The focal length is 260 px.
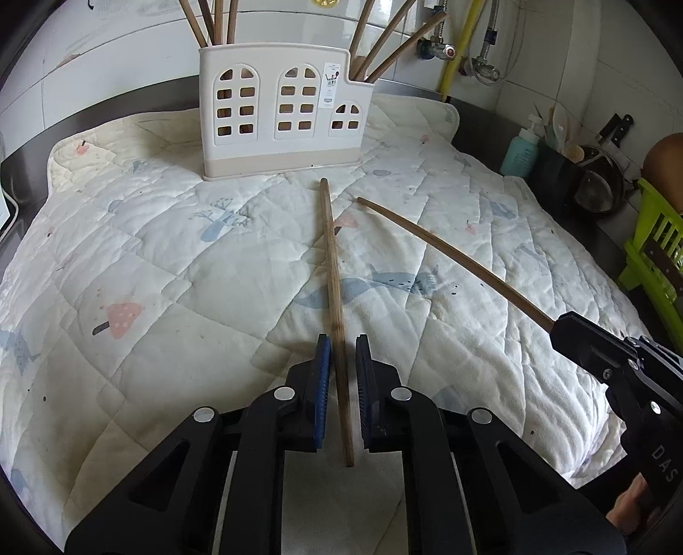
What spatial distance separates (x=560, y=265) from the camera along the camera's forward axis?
224 millimetres

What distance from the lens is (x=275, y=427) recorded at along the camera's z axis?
61 mm

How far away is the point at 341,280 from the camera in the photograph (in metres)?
0.162

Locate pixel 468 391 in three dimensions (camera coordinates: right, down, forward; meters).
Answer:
(0.066, 0.061, 0.118)

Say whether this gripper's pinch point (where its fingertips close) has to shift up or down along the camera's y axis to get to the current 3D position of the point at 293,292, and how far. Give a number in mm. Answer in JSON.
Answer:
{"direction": "up", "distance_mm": 25}

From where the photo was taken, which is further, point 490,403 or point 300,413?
point 490,403

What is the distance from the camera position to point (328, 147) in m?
0.274

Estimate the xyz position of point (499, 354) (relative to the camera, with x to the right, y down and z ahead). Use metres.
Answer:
(0.096, 0.048, 0.137)

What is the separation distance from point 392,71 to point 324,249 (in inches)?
16.80

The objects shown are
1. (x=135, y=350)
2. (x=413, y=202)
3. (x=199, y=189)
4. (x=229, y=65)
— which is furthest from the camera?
(x=413, y=202)

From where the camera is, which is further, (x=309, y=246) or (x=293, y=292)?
(x=309, y=246)

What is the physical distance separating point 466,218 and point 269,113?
227 millimetres

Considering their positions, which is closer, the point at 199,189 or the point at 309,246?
the point at 309,246

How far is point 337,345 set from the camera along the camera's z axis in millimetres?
126

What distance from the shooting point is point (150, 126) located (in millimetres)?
258

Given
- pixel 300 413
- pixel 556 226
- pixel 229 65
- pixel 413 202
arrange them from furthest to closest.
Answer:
pixel 556 226, pixel 413 202, pixel 229 65, pixel 300 413

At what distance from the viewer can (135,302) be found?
122 millimetres

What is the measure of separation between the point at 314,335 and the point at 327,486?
0.075 metres

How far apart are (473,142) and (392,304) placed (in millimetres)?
584

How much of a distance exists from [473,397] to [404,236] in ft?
0.440

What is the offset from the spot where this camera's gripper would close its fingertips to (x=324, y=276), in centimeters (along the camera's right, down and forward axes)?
(-1.2, -3.4, 3.1)

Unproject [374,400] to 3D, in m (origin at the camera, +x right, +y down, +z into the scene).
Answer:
(0.009, 0.039, 0.075)

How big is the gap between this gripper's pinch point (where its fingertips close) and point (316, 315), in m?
0.023

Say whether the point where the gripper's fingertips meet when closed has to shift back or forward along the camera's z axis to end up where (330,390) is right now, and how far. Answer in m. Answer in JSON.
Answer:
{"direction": "back", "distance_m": 0.020}

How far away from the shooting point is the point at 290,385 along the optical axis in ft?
0.274

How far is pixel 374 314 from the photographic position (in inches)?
5.78

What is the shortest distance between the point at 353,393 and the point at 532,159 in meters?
0.559
